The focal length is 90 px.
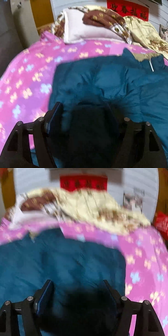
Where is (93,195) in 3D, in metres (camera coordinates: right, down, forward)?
(0.106, -0.538, 0.678)

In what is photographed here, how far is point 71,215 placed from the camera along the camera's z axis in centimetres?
50.8

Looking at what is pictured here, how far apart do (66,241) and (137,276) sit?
0.831 feet

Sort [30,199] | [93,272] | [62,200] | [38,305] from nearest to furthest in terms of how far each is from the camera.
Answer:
1. [38,305]
2. [93,272]
3. [30,199]
4. [62,200]

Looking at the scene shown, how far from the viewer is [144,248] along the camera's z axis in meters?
0.337

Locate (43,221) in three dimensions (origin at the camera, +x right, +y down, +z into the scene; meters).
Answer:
(-0.285, -0.225, 0.527)

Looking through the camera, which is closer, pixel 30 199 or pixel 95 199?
pixel 30 199

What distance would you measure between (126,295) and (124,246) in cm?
21.4

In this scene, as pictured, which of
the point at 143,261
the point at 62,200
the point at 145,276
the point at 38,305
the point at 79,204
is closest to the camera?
the point at 38,305

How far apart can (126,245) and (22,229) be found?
62.7 centimetres

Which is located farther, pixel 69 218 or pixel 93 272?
pixel 69 218

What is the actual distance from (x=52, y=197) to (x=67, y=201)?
18.4 centimetres

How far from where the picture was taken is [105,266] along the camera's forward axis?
0.189 m

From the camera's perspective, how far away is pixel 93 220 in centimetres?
55.7

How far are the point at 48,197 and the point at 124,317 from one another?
681 millimetres

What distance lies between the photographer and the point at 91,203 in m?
0.654

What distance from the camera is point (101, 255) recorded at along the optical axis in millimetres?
218

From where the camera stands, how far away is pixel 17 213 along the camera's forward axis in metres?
0.469

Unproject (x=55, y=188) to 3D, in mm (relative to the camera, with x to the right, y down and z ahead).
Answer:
(-284, -720, 715)

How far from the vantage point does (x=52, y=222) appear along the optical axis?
51.3 centimetres

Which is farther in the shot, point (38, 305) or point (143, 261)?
point (143, 261)

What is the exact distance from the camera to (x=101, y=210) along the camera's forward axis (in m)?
0.633

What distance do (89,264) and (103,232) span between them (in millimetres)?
265
